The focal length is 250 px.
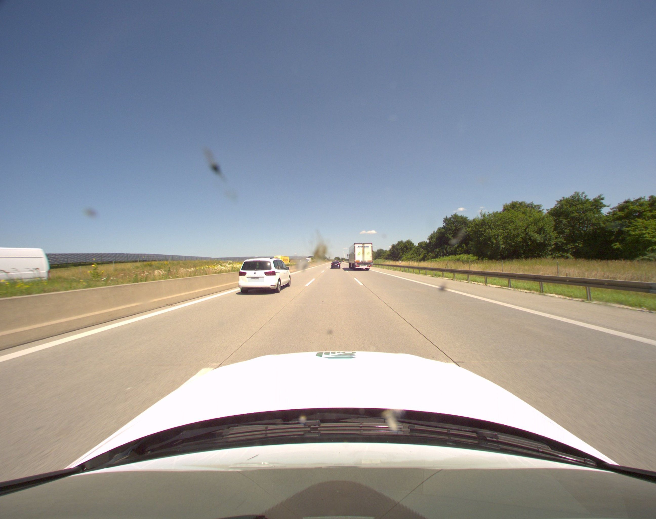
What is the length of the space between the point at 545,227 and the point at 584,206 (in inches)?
241

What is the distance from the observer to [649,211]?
27.8 metres

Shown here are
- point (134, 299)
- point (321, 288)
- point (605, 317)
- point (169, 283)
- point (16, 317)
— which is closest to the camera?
point (16, 317)

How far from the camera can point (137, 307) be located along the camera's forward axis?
24.5 feet

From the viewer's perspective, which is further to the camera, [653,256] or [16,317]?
[653,256]

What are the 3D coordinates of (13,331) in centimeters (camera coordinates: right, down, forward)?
(-599, 136, 460)

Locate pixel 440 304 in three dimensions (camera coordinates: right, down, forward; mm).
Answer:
(3560, 1523, 8075)

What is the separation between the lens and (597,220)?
102 ft

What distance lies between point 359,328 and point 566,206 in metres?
42.3

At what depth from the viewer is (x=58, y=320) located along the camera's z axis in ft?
17.6

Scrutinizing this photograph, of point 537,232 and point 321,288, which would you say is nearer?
point 321,288

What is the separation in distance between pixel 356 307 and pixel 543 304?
19.6 feet

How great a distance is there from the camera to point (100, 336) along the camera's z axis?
5141 millimetres

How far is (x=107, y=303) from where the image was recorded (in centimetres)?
659

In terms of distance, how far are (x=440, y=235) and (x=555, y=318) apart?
232 ft

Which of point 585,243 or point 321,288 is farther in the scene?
point 585,243

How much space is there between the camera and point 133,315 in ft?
23.4

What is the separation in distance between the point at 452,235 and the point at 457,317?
2543 inches

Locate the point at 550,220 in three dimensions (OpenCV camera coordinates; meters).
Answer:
(28.56, -4.80, 32.21)

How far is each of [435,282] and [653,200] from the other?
33813mm

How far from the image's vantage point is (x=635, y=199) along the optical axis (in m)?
30.0

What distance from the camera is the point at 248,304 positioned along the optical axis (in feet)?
28.3

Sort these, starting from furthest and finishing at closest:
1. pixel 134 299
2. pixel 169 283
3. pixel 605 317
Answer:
pixel 169 283, pixel 134 299, pixel 605 317
